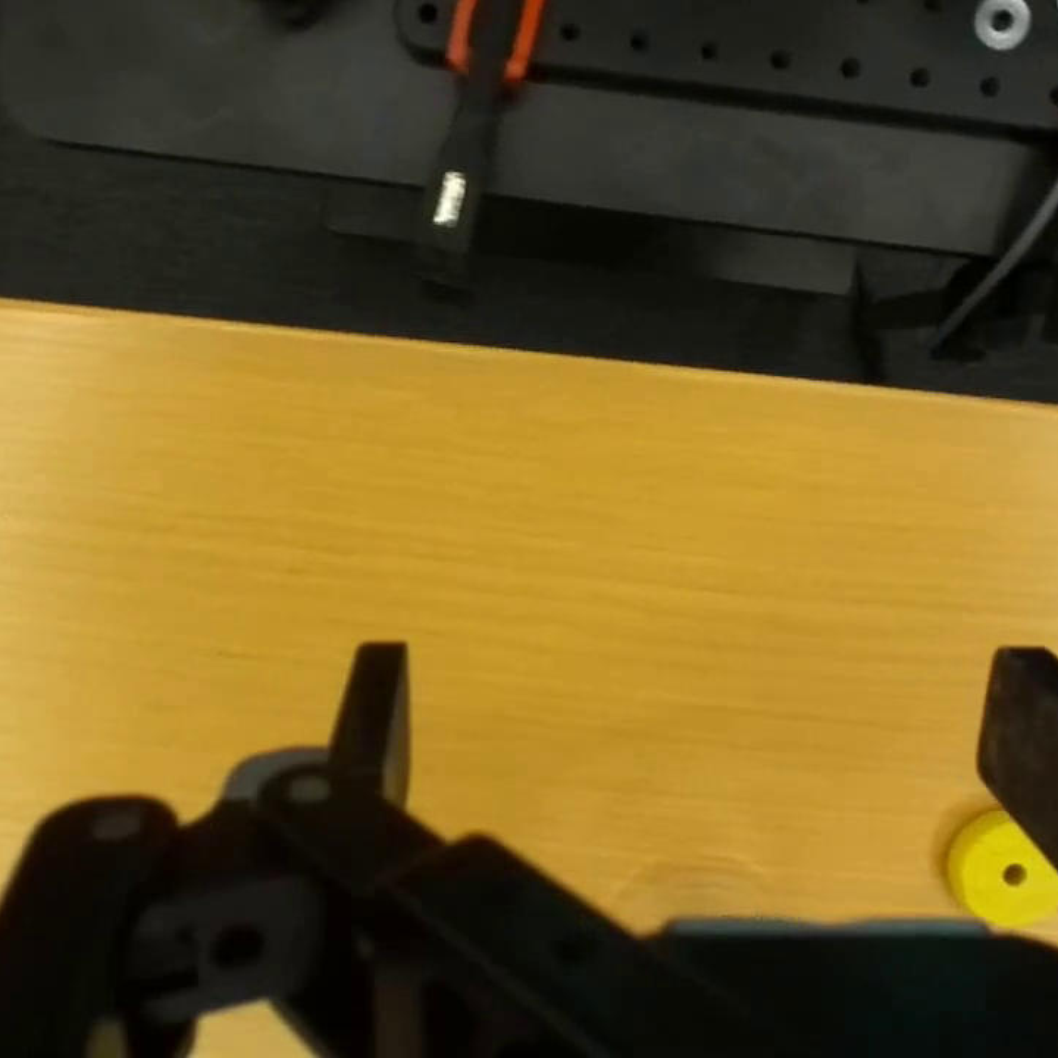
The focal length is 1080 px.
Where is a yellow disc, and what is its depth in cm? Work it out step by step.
Location: (1004, 879)
Edges: (959, 830), (1036, 921)
Size in pixels = √((1036 − 959)² + (921 − 830)²) = 119 px
Real size ≈ 4.0 cm
Distance = focal length × real size ÷ size in pixels = 1080 × 4.0 ÷ 119 = 36.3 cm
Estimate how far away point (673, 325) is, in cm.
131.7
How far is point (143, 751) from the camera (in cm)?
34.7
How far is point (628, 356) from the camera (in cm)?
132.5
